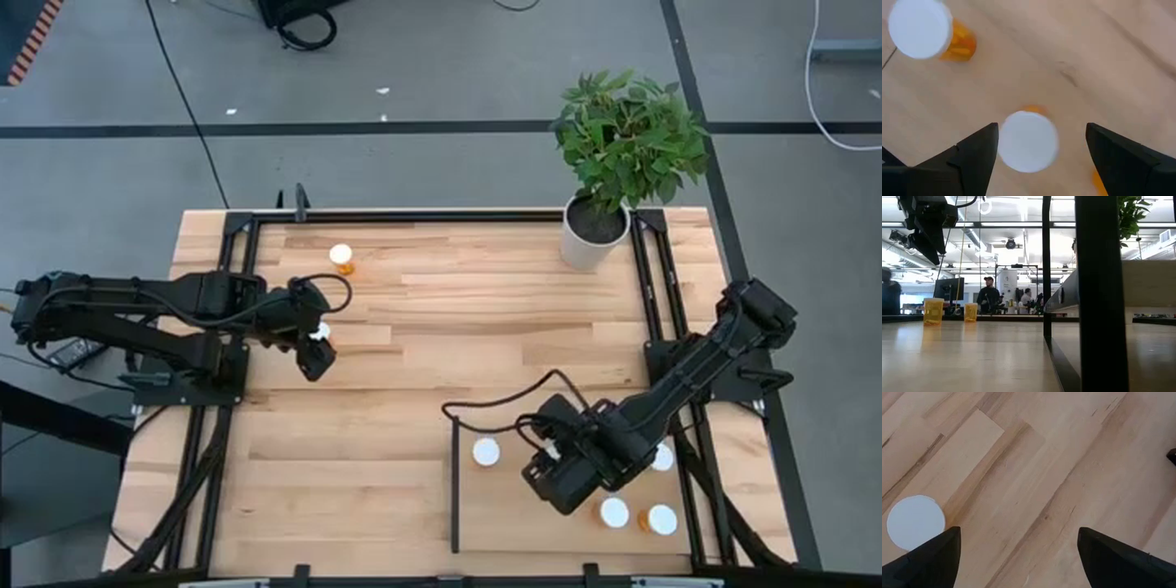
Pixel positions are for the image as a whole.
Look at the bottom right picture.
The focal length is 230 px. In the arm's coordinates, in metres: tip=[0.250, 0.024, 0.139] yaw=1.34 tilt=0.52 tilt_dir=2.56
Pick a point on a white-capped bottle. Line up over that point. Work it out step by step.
White-capped bottle: pixel (916, 521)
Going straight down, the gripper lands at: (986, 534)
Gap right in the picture ≈ -0.065 m
Gap up in the picture ≈ 0.011 m
Picture right, in the arm's axes = (cos(yaw), sin(yaw)) = (cos(1.34), sin(1.34)) = (0.229, 0.973)
Picture up, in the arm's axes = (-sin(yaw), cos(yaw)) = (-0.973, 0.229)
Move = gap right × picture right + gap up × picture up = -0.065 × (0.229, 0.973) + 0.011 × (-0.973, 0.229) = (-0.026, -0.061) m
Goal = tip + move = (0.250, 0.024) + (-0.026, -0.061) = (0.224, -0.037) m
Length of the move = √((-0.026)² + (-0.061)²) = 0.066 m
Already lined up (within 0.02 m)? 0.066 ≥ 0.02, so no
